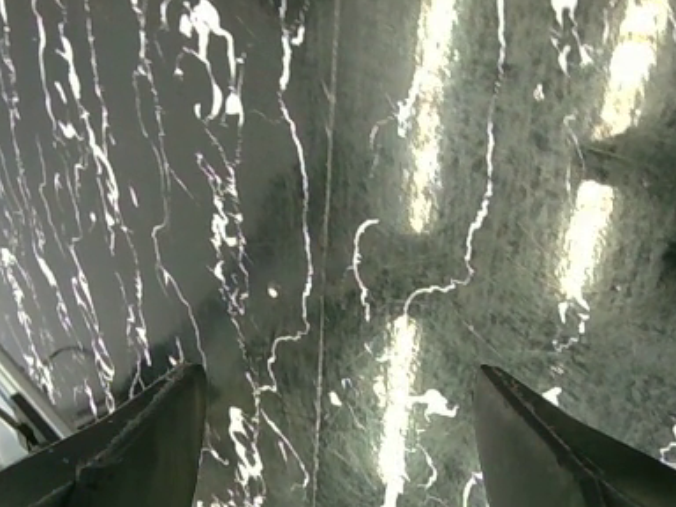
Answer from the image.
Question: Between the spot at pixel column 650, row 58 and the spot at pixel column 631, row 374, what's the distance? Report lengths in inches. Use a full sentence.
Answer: The straight-line distance between the spot at pixel column 650, row 58 and the spot at pixel column 631, row 374 is 3.0in.

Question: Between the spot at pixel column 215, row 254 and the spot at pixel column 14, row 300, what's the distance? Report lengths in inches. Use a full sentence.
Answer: The straight-line distance between the spot at pixel column 215, row 254 and the spot at pixel column 14, row 300 is 13.9in.

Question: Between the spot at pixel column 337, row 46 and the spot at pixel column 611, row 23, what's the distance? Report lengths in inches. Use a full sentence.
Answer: The straight-line distance between the spot at pixel column 337, row 46 and the spot at pixel column 611, row 23 is 3.2in.

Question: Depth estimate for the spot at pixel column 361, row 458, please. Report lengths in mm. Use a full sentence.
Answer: Along the camera's viewing axis, the spot at pixel column 361, row 458 is 274mm out.

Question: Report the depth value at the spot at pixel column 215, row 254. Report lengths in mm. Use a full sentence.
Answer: The spot at pixel column 215, row 254 is at a depth of 298mm.

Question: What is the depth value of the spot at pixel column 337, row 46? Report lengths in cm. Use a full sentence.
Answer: The distance between the lens and the spot at pixel column 337, row 46 is 20.2cm.

